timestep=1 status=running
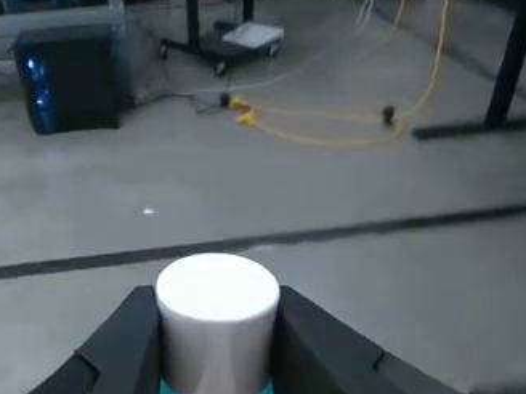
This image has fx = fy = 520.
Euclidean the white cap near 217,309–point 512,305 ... 6.0 feet
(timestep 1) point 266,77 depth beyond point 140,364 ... 10.5 feet
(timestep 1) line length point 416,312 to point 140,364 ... 5.6 feet
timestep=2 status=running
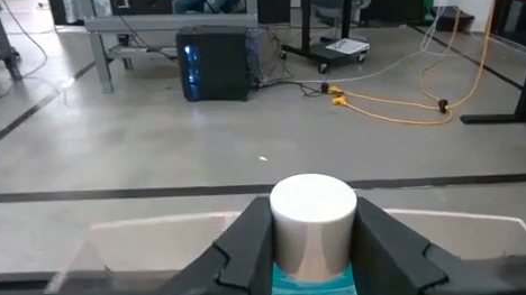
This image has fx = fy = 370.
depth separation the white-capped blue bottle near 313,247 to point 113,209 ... 5.0 feet
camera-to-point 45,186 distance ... 5.8 feet
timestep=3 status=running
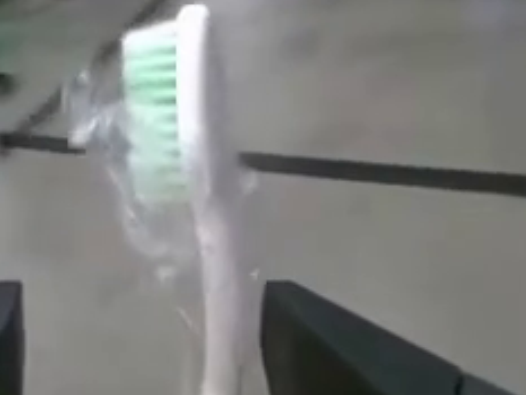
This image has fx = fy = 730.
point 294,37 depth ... 7.7 feet
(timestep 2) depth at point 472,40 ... 13.4 feet
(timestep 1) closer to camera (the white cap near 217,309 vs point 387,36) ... the white cap near 217,309
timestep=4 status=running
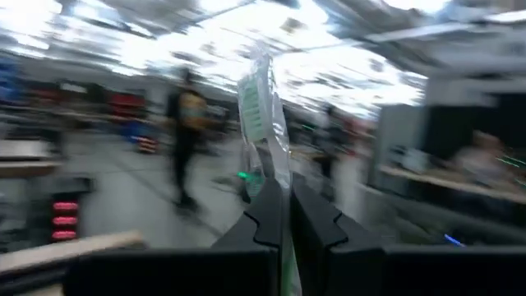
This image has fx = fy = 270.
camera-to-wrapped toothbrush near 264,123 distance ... 0.4 feet
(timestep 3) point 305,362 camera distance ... 0.3 feet
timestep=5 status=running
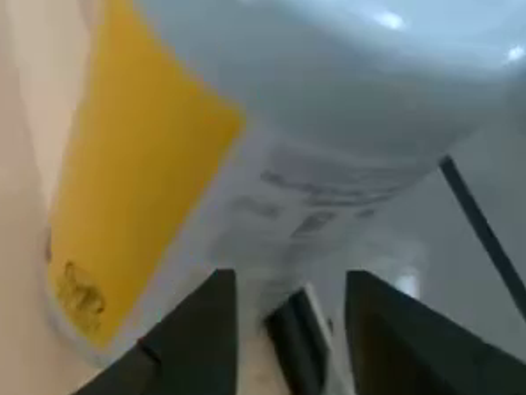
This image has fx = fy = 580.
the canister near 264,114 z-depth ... 0.4 feet
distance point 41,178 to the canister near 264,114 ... 0.7 feet
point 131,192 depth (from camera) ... 0.5 feet
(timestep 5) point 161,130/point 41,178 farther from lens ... point 41,178
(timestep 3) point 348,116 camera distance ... 6.4 feet
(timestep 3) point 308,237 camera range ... 5.3 feet
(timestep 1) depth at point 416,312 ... 5.5 feet
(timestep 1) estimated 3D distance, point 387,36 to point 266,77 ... 3.8 feet
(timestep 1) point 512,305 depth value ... 5.7 feet
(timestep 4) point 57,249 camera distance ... 2.2 feet
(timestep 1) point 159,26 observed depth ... 12.9 feet
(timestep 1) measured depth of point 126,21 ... 8.5 feet
